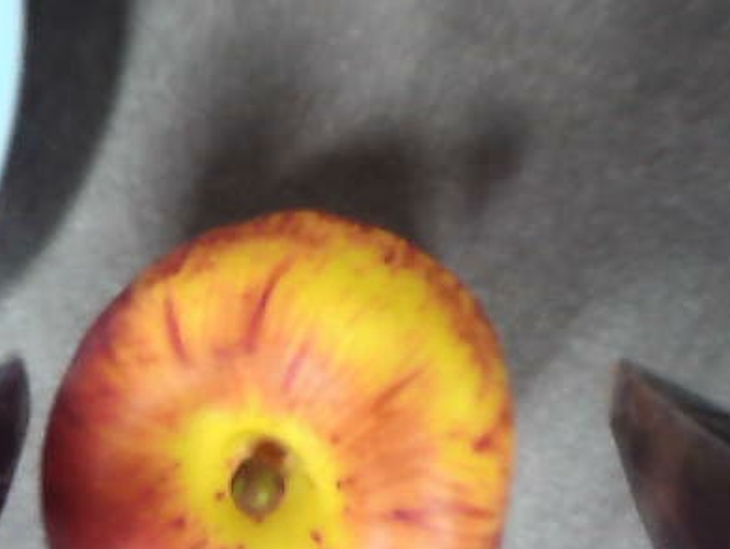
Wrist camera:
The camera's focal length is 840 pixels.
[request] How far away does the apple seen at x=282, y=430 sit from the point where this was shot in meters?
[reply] The apple seen at x=282, y=430 is at a depth of 0.108 m.
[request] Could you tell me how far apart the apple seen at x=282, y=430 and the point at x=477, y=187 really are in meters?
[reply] From the apple seen at x=282, y=430 to the point at x=477, y=187 it is 0.076 m.
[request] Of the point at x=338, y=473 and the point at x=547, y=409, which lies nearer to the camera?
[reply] Out of the point at x=338, y=473 and the point at x=547, y=409, closest to the camera is the point at x=338, y=473.
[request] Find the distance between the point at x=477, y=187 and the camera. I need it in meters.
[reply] The camera is separated from the point at x=477, y=187 by 0.166 m.
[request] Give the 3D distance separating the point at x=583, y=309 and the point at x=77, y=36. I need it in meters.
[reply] The straight-line distance between the point at x=583, y=309 and the point at x=77, y=36 is 0.113 m.
